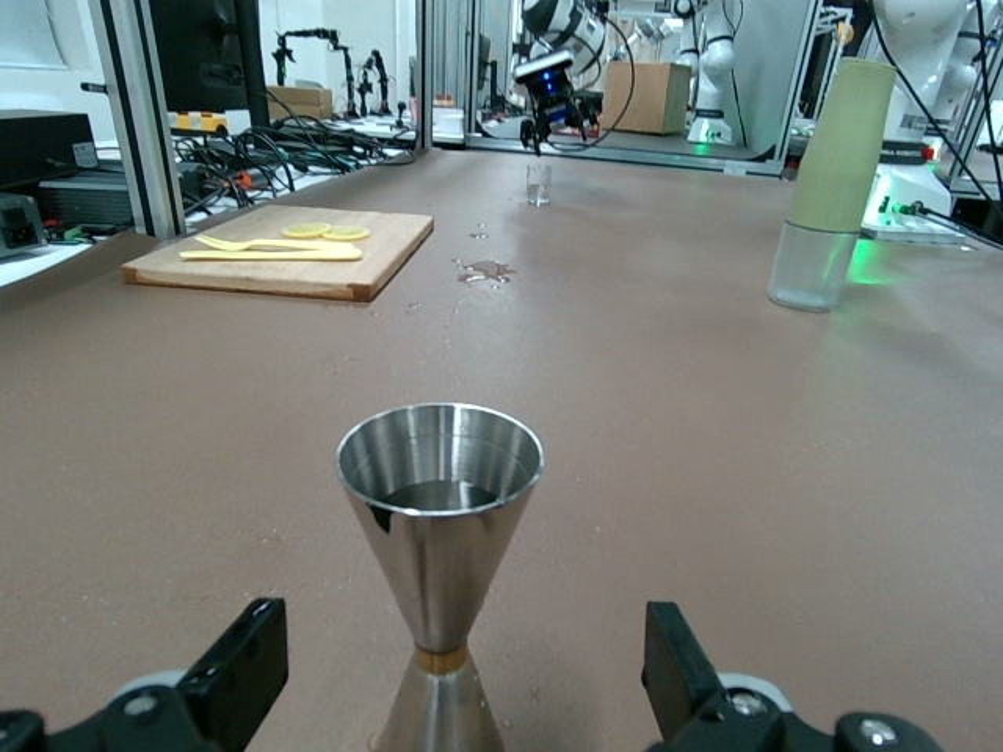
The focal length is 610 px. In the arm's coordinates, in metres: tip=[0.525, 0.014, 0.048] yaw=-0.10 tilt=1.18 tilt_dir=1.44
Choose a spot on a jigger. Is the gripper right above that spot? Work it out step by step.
Jigger: pixel (441, 478)
Spot straight below the gripper: (468, 655)
Offset right in the picture ≈ -0.007 m
Offset up in the picture ≈ 0.014 m
Picture right, in the arm's axes = (cos(yaw), sin(yaw)) = (cos(-0.10), sin(-0.10)) = (0.995, -0.100)
Picture up, in the arm's axes = (-sin(yaw), cos(yaw)) = (0.100, 0.995)
Move = offset right × picture right + offset up × picture up = -0.007 × (0.995, -0.100) + 0.014 × (0.100, 0.995) = (-0.006, 0.015) m
Target = tip + move = (0.525, 0.014) + (-0.006, 0.015) = (0.519, 0.029) m
Length of the move = √((-0.006)² + 0.015²) = 0.016 m
Lined up (within 0.02 m)? 0.016 < 0.02, so yes
